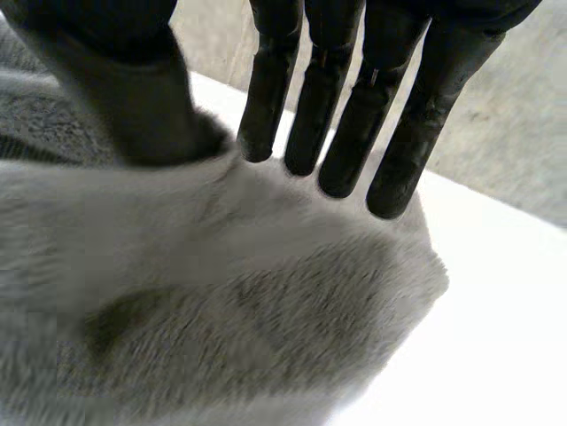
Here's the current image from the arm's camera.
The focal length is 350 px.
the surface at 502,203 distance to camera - 575 millimeters
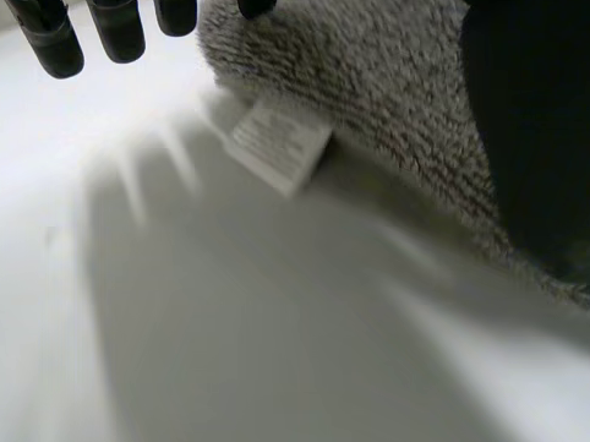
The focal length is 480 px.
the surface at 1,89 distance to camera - 445 millimeters
